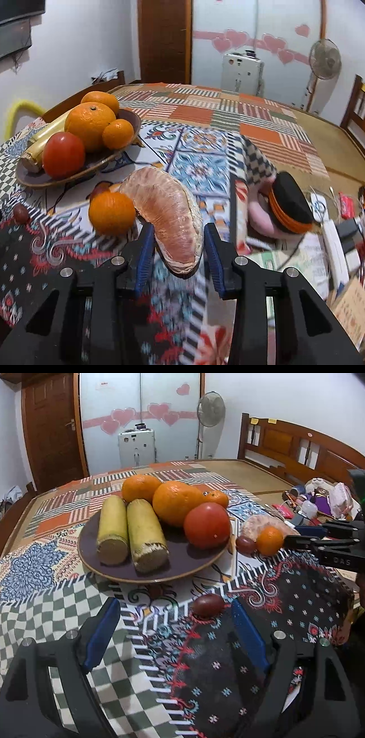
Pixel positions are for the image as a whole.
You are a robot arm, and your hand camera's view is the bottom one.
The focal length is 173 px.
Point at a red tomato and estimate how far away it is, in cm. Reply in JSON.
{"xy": [207, 526], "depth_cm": 15.9}
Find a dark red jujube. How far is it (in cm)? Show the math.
Pixel: (208, 604)
Edges: (194, 613), (223, 598)
Apparent span = sqrt((223 - 194)**2 + (613 - 598)**2) = 33 px
True span ~ 2.7 cm
Distance from the camera = focal length * true span / apparent span = 173 * 2.7 / 33 = 14.2 cm
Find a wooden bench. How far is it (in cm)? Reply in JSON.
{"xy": [302, 446], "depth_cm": 84.2}
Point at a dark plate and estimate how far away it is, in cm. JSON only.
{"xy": [176, 567], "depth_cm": 17.0}
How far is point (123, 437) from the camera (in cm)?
133.8
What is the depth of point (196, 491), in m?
0.196
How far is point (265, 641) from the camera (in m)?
0.068
